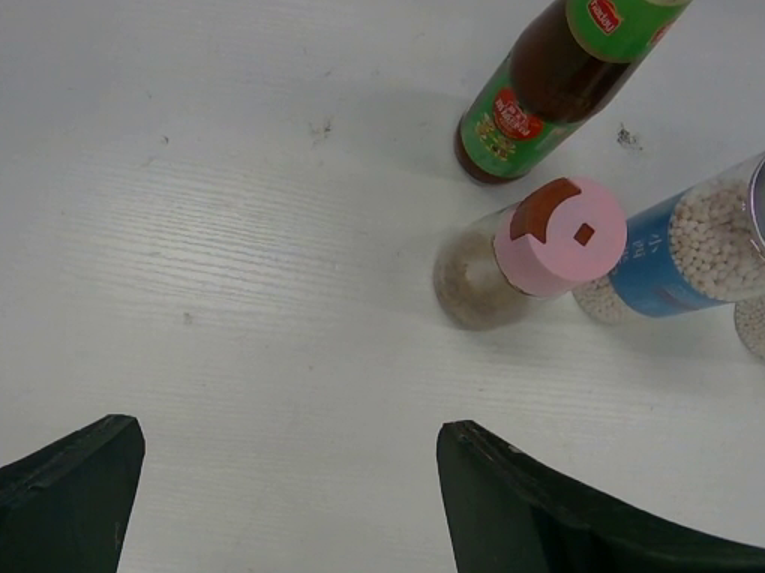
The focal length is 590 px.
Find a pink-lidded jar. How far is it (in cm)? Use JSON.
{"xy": [557, 240], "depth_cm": 24.6}
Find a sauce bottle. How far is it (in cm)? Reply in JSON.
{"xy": [570, 62], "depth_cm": 24.5}
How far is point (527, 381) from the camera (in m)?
0.35
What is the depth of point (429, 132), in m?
0.36
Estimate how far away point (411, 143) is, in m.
0.35
